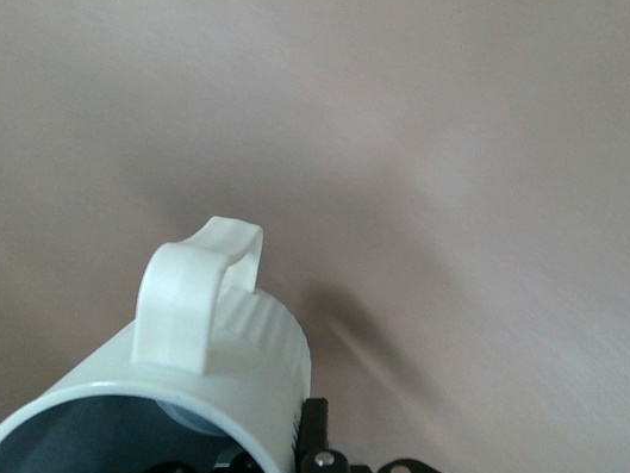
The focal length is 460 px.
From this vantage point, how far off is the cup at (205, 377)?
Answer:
Approx. 0.114 meters
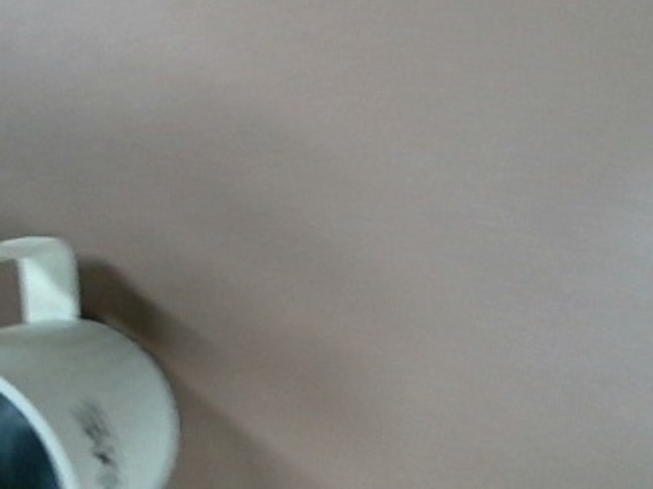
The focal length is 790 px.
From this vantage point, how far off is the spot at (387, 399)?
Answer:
Approx. 0.257 meters
